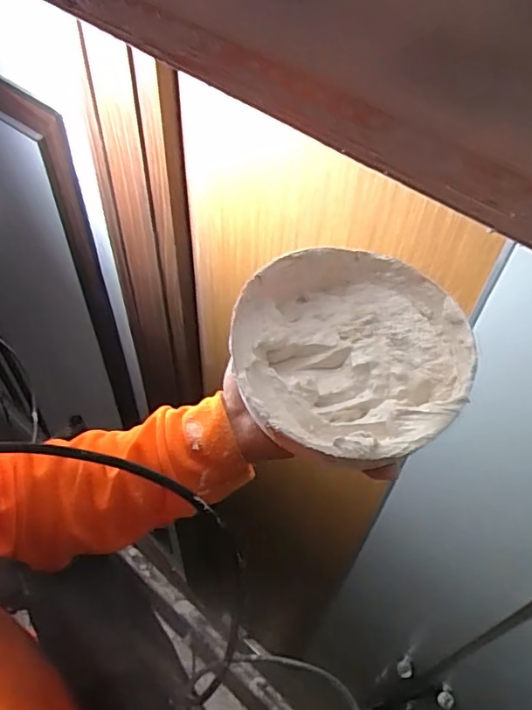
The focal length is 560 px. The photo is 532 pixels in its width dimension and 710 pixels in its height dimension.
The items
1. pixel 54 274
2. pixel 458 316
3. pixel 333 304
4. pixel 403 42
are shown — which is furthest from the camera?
pixel 54 274

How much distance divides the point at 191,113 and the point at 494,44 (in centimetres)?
68.9

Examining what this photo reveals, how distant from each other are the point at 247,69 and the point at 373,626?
1.48 meters

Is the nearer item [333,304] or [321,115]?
[321,115]

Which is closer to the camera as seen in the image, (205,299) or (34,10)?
(34,10)

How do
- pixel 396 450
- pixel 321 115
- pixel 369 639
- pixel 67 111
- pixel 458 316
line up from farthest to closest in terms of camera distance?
pixel 369 639
pixel 67 111
pixel 458 316
pixel 396 450
pixel 321 115

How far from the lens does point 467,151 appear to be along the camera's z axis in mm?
198

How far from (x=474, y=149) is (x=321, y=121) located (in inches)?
2.55

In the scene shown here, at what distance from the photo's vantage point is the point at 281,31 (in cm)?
22.5

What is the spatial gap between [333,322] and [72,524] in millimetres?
252

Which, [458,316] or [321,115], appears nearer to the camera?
[321,115]

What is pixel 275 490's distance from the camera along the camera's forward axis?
1477 millimetres

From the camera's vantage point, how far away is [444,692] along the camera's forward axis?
54.53 inches

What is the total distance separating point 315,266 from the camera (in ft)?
1.47

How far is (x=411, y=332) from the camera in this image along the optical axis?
17.03 inches

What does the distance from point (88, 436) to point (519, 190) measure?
0.37m

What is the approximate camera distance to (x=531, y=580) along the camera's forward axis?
1.07 meters

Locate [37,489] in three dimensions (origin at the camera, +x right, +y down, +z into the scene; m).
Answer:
(-0.174, 0.102, 0.427)

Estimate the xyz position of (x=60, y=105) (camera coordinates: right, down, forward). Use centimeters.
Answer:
(-35.0, -42.6, 96.0)

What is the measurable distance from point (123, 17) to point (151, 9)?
19 mm

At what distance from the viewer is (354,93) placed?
8.40 inches

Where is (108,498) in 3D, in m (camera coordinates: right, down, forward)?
(-0.117, 0.107, 0.418)

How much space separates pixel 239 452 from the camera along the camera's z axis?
1.353 feet
